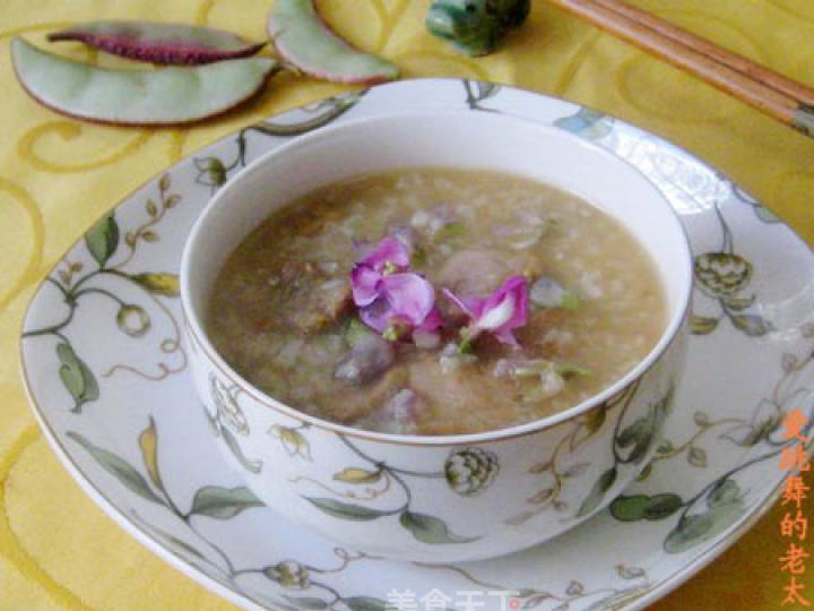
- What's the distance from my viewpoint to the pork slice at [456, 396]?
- 397 mm, roughly.
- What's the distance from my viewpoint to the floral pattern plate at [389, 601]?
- 387 mm, roughly.
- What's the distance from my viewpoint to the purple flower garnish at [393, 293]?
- 413 mm, roughly.
